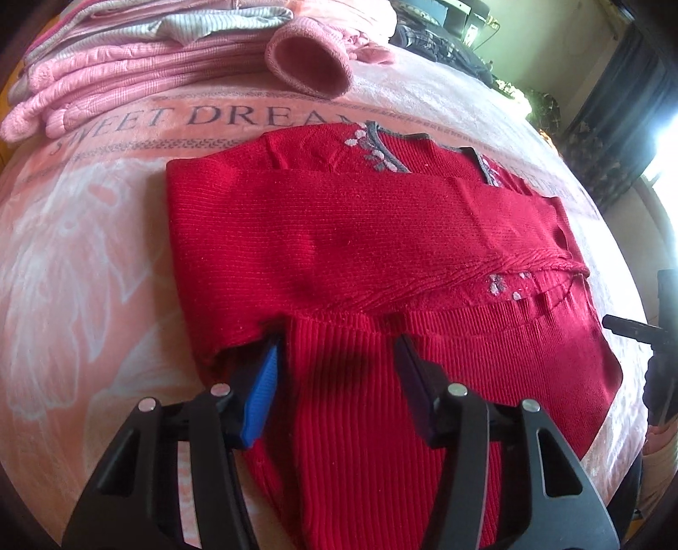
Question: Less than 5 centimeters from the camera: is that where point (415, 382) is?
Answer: No.

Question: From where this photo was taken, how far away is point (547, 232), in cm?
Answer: Approx. 25.5 centimeters.

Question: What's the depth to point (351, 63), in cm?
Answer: Approx. 39.1 centimeters.

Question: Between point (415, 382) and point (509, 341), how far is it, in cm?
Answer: Approx. 12.1 centimeters.

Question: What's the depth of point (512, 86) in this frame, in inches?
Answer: Approx. 48.1 inches.

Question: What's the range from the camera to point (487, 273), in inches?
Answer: Approx. 6.8 inches.

